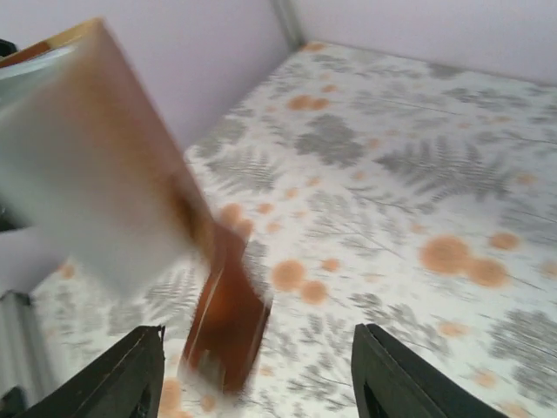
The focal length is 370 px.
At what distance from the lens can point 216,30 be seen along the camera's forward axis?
0.664 m

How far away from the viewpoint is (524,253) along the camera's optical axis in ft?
1.208

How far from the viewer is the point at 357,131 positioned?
1.804ft

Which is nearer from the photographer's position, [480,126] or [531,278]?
[531,278]

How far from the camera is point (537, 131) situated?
442 mm

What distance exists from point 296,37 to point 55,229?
731mm

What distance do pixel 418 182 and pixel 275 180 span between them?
0.195m

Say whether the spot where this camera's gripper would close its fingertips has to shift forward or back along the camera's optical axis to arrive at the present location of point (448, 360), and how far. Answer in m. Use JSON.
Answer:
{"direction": "forward", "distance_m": 0.241}

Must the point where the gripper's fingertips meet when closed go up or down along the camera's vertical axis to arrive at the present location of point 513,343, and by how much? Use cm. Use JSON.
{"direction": "down", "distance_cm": 8.0}

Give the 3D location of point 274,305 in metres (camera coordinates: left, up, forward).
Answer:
(0.005, -0.111, 0.431)

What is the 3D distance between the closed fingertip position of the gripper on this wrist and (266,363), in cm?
32.5

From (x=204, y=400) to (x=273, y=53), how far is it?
64.2 cm

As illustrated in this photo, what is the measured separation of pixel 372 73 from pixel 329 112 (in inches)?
3.95

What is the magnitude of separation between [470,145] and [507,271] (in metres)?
0.168

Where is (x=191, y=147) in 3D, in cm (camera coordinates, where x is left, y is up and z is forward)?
(16.2, 11.4, 68.7)

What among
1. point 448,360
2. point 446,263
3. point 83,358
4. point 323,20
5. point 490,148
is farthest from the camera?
point 323,20

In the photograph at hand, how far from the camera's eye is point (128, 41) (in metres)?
0.581

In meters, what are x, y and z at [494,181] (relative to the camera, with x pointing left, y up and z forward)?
(-0.236, 0.030, 0.425)

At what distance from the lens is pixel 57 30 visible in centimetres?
51.3

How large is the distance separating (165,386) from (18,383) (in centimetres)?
25.4

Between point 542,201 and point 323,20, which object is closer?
point 542,201

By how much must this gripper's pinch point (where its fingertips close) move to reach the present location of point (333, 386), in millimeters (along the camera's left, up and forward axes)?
(-56, -134, 262)

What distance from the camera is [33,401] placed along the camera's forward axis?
1.549 feet

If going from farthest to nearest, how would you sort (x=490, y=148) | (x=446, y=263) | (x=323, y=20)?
1. (x=323, y=20)
2. (x=490, y=148)
3. (x=446, y=263)

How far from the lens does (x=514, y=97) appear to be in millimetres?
483

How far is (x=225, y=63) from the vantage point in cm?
70.4

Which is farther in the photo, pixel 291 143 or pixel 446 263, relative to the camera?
pixel 291 143
